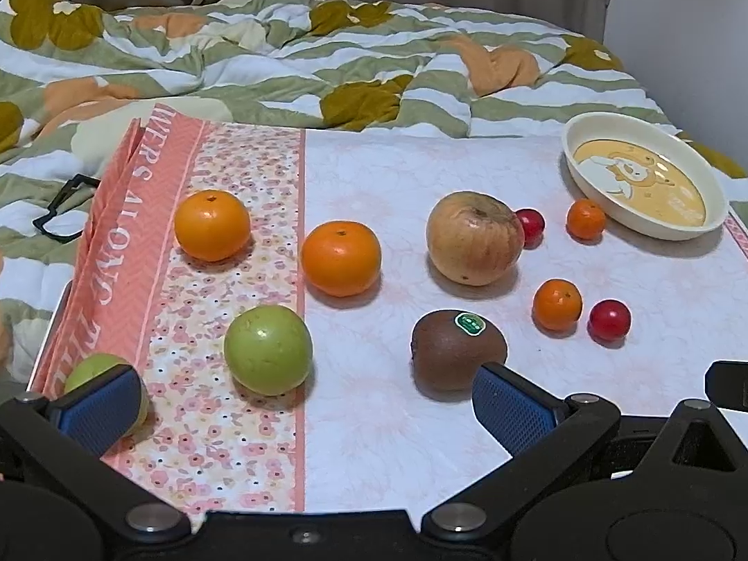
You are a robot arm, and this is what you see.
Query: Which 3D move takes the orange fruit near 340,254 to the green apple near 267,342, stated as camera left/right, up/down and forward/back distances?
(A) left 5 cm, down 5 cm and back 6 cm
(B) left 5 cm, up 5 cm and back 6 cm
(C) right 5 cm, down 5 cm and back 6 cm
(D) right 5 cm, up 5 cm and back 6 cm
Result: A
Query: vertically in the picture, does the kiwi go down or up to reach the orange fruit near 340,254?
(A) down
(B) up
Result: B
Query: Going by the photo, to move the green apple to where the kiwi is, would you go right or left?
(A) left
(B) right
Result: B
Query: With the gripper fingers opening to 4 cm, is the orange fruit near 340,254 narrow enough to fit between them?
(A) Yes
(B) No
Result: B
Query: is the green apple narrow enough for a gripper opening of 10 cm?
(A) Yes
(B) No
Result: A
